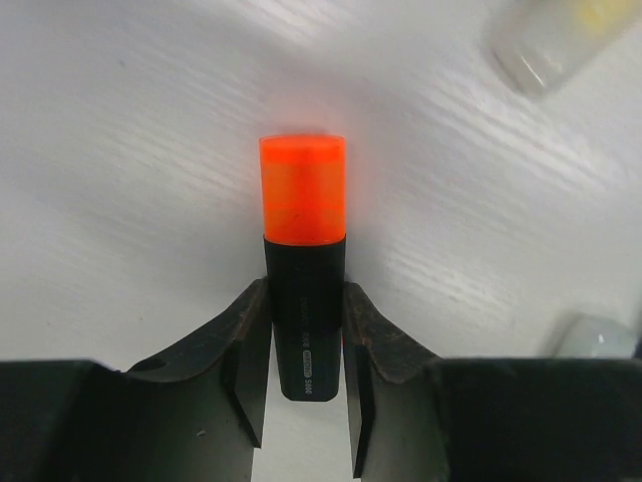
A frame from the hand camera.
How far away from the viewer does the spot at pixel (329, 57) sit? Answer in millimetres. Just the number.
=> 118
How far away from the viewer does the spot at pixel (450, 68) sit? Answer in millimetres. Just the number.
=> 119
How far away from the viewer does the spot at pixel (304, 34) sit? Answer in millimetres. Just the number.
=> 116
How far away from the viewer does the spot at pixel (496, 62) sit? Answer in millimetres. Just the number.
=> 118
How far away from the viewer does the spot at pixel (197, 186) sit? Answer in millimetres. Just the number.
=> 135
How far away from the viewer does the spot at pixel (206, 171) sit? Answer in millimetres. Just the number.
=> 132
